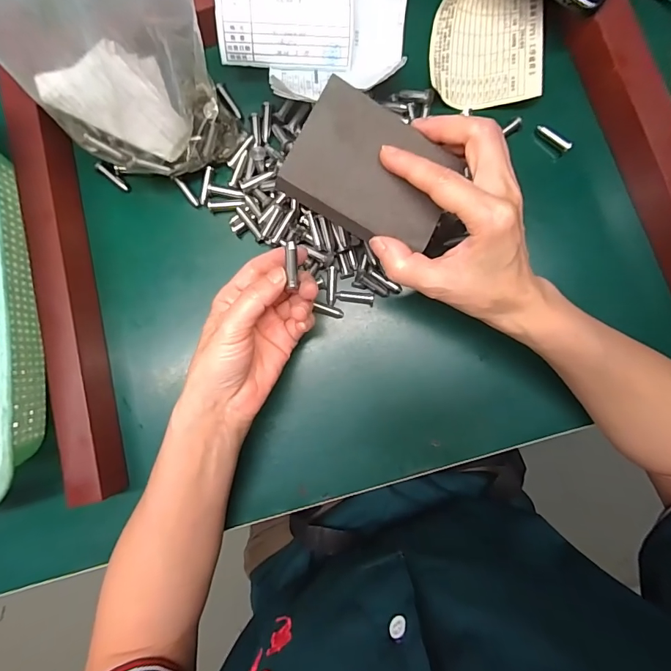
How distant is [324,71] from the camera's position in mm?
336

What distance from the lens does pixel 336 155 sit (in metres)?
0.246

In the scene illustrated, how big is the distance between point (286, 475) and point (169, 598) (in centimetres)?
11.1

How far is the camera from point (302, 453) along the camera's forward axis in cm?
33.5

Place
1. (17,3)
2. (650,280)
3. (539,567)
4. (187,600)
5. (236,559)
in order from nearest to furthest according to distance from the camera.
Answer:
(17,3), (539,567), (187,600), (650,280), (236,559)

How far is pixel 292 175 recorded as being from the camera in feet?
0.793

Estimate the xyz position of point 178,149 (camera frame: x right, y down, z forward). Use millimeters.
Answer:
(-115, -135, 307)

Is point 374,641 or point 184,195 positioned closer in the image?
point 374,641

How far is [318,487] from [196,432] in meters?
0.111

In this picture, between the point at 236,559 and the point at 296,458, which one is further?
the point at 236,559

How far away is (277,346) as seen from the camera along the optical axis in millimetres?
305

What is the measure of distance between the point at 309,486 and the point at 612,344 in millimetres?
237

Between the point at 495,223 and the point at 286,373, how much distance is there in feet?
0.629

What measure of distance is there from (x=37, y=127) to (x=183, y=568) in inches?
13.56

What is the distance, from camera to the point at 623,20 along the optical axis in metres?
0.303

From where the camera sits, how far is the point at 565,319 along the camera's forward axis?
0.863ft

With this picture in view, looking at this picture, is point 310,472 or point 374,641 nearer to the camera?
point 374,641

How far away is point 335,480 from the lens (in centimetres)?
33.4

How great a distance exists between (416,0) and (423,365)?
29.1cm

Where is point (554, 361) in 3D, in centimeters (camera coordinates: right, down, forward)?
(14.6, 1.7, 28.1)

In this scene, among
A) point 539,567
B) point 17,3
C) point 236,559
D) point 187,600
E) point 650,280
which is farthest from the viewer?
point 236,559

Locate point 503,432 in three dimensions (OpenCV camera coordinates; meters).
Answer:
(0.134, 0.077, 0.335)

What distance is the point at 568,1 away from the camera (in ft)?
0.993
